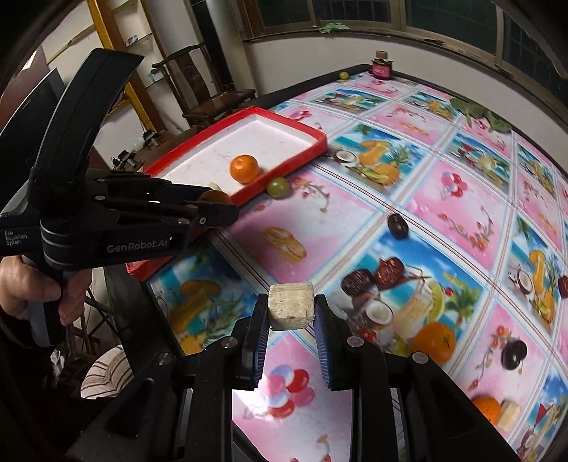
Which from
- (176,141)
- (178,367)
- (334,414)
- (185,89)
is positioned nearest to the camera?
(178,367)

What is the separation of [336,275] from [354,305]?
32mm

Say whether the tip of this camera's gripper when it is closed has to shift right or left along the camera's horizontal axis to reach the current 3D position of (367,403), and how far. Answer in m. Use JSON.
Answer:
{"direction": "right", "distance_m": 0.021}

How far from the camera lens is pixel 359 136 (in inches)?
11.69

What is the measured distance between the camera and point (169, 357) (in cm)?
6.6

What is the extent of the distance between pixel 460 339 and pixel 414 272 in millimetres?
80

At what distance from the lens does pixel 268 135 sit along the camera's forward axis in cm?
33.0

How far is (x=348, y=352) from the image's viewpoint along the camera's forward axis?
7.3 centimetres

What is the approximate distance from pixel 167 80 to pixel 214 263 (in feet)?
5.648

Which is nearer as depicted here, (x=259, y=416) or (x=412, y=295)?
(x=259, y=416)

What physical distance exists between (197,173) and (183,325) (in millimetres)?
228

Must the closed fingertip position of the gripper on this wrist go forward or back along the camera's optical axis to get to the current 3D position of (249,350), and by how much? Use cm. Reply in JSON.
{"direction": "back", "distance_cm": 5.5}

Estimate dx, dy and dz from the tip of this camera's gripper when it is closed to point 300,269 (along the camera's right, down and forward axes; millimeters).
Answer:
(9, -14, 71)

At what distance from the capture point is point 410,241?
0.194 meters

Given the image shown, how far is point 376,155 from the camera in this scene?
0.876ft

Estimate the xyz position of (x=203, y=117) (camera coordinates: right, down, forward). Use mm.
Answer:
(-580, -848, 1202)

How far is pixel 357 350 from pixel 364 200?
0.189m

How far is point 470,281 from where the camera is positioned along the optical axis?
0.518 ft

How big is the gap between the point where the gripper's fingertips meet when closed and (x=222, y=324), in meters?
0.088

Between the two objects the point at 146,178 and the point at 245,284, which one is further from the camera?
the point at 245,284

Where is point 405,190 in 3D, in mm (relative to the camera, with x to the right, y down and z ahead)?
(137, -64, 228)

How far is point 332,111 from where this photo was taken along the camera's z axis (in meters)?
0.353

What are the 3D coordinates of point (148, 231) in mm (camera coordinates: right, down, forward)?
(-65, -6, 86)

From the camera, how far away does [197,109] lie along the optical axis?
1.306 metres

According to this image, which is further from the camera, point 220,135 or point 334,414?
point 220,135

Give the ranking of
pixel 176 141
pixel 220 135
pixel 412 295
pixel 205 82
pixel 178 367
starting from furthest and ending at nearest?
pixel 205 82
pixel 176 141
pixel 220 135
pixel 412 295
pixel 178 367

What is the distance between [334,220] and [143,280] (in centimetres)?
22.8
